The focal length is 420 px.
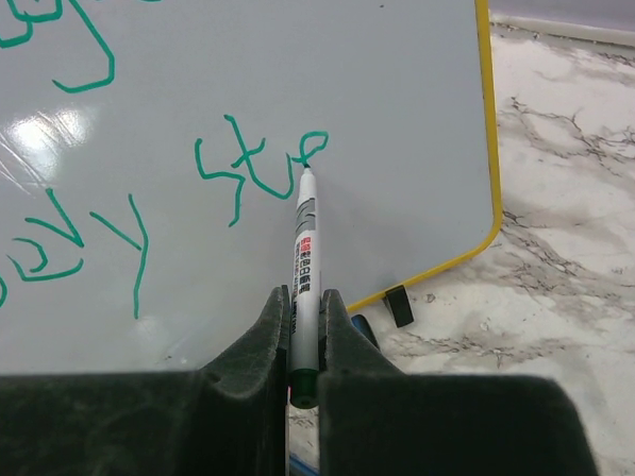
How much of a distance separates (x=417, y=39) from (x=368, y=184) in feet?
0.246

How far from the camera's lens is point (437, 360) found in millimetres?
277

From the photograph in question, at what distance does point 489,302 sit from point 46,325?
0.278m

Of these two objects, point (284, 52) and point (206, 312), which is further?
point (206, 312)

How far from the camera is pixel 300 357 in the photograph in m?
0.109

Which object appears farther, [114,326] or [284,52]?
[114,326]

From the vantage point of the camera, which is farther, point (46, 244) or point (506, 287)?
point (506, 287)

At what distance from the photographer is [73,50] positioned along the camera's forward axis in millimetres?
167

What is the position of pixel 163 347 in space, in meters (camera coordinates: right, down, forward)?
(-0.097, 0.069, 0.263)

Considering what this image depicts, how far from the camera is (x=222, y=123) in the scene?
0.195 metres

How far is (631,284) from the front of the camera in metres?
0.275

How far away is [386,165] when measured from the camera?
0.737 feet

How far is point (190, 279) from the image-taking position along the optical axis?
23.9 cm

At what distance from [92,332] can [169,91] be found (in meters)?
0.149

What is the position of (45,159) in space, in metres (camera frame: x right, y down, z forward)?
(-0.121, -0.035, 0.187)

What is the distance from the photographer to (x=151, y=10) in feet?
0.540

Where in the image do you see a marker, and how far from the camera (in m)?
(305, 248), 0.160 m
